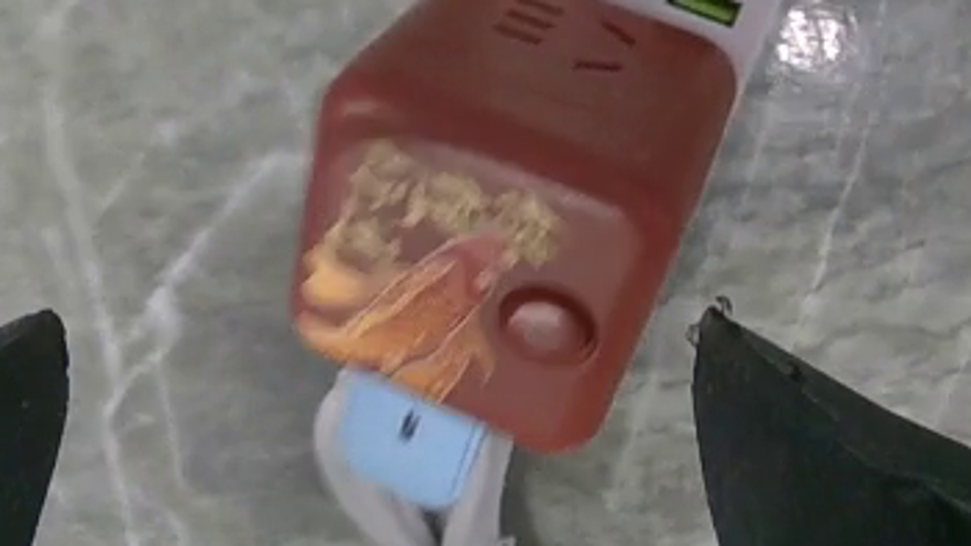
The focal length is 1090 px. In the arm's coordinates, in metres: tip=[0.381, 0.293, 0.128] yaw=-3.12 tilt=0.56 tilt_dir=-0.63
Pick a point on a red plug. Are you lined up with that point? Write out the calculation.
Red plug: pixel (517, 145)
Where the gripper would land: (444, 263)
Gap right in the image ≈ 0.008 m
Gap up in the image ≈ 0.020 m
Image right, in the arm's axes = (cos(yaw), sin(yaw)) = (cos(-3.12), sin(-3.12)) = (-1.000, -0.022)
Image up, in the arm's axes = (-sin(yaw), cos(yaw)) = (0.022, -1.000)
Move = gap right × image right + gap up × image up = 0.008 × (-1.000, -0.022) + 0.020 × (0.022, -1.000) = (-0.008, -0.020) m
New position = tip + move = (0.381, 0.293) + (-0.008, -0.020) = (0.373, 0.273) m
Distance to move = √((-0.008)² + (-0.020)²) = 0.022 m
Lined up (within 0.02 m)? 0.022 ≥ 0.02, so no
